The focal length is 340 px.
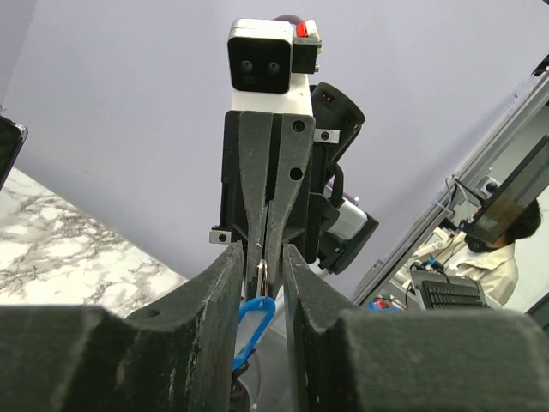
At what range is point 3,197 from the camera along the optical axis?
742mm

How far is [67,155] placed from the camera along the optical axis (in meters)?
0.874

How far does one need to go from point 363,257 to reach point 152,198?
0.567m

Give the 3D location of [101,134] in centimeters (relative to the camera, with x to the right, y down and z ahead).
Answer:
(-44.5, -19.2, 84.7)

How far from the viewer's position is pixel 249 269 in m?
0.167

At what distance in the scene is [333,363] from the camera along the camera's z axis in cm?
4.3

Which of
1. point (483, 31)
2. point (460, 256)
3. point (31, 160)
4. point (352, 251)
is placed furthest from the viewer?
point (460, 256)

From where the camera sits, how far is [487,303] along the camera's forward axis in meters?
0.884

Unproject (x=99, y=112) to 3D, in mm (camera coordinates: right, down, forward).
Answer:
(-444, -245, 831)

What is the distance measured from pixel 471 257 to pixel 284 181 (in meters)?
1.612

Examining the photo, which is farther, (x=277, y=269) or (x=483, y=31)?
(x=483, y=31)

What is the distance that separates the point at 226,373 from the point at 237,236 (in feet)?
0.425

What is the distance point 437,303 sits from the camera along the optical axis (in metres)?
0.660

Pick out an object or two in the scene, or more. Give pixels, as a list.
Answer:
- blue keyring tag (254,316)

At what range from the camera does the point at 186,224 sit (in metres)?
0.892

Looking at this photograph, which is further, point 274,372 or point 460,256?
point 460,256

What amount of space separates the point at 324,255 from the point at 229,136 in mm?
423

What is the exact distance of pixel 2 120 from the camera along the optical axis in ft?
1.899
